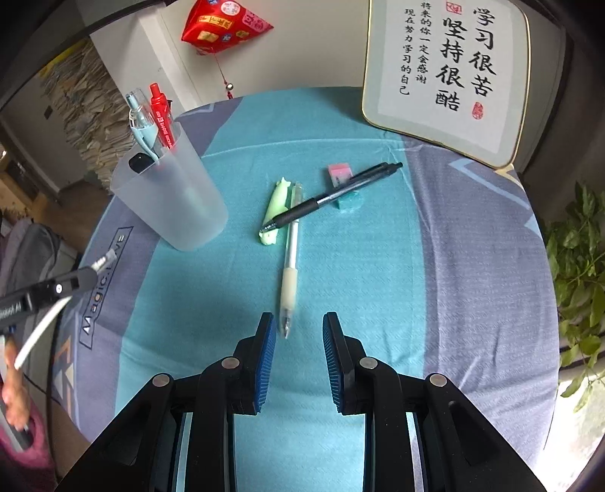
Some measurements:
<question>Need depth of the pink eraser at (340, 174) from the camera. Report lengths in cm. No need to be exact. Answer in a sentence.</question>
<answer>From where the picture was taken, the pink eraser at (340, 174) is about 20 cm away.</answer>
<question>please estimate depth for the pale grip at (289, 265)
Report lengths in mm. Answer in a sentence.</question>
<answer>The range from the camera to the pale grip at (289, 265) is 169 mm.</answer>
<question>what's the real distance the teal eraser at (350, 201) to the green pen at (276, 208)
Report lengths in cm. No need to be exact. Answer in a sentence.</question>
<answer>A string stretched from the teal eraser at (350, 201) to the green pen at (276, 208) would measure 6 cm.</answer>
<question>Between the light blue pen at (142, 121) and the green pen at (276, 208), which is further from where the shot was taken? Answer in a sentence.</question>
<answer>Of the green pen at (276, 208) and the light blue pen at (142, 121), the more remote from the camera is the green pen.</answer>
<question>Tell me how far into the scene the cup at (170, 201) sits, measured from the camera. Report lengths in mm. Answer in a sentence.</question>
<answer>From the lens, the cup at (170, 201) is about 146 mm away.</answer>
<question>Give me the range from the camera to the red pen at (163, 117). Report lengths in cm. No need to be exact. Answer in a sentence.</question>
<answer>Along the camera's viewing axis, the red pen at (163, 117) is 10 cm out.</answer>
